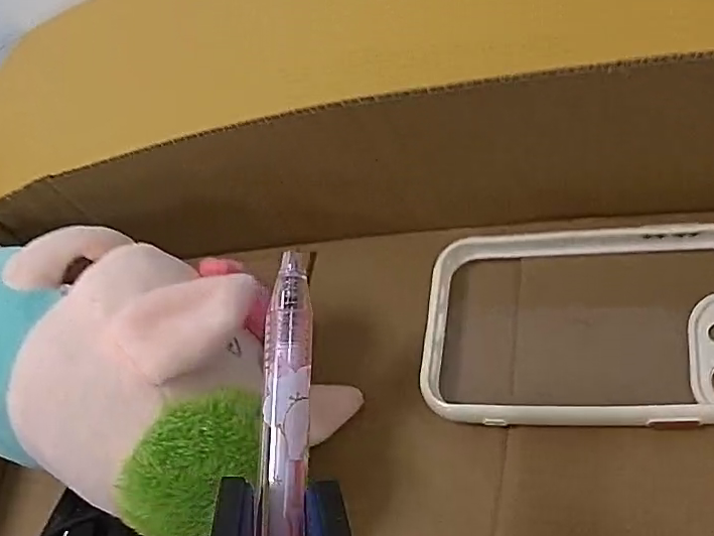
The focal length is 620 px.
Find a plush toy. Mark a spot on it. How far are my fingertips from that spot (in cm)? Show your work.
Where the fingertips would meet: pixel (273, 500), depth ≈ 12.9 cm
Plush toy: pixel (85, 355), depth ≈ 19.9 cm
Ahead = object depth - fingertip depth = 19.9 - 12.9 = 7.0 cm
Right of the fingertips ≈ -6.2 cm
Down from the fingertips ≈ -2.8 cm
Total distance = √(ahead² + right² + down²) = √(7.0² + (-6.2)² + (-2.8)²) = 9.8 cm
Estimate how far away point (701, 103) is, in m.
0.159
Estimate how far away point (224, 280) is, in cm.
19.8
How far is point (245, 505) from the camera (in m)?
0.109
